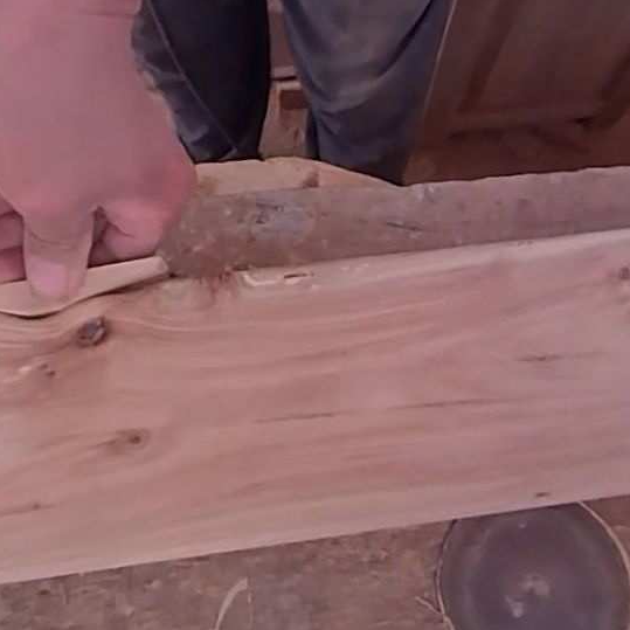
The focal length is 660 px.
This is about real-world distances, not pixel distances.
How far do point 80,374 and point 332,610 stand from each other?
0.163 m

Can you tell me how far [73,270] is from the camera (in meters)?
0.279

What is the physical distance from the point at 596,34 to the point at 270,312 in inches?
35.17

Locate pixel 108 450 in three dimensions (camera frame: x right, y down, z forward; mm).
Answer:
(-84, 55, 271)

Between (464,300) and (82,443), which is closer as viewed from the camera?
(82,443)

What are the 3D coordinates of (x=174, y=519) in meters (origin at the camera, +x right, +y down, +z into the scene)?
(-0.056, 0.081, 0.263)

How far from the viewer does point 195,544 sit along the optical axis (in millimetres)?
260

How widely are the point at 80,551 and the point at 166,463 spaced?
4.6 centimetres

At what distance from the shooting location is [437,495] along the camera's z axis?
0.273 m

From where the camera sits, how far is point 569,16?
90.5 cm

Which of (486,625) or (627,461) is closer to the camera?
(627,461)

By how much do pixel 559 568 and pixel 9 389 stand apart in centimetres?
26.7

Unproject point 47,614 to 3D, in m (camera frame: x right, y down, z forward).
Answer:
(-0.126, 0.142, 0.313)

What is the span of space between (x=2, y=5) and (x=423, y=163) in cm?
99.9

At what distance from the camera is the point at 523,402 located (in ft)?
0.931

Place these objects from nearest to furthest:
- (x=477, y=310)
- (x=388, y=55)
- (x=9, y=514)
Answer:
(x=9, y=514)
(x=477, y=310)
(x=388, y=55)

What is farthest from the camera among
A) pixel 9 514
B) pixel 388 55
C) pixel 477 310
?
pixel 388 55

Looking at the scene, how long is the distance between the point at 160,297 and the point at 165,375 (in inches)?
1.42

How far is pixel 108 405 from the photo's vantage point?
27.7 cm

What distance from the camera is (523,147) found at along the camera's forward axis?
125.3 centimetres

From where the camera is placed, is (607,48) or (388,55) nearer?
(388,55)

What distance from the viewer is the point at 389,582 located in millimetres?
321

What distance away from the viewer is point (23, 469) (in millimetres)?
267
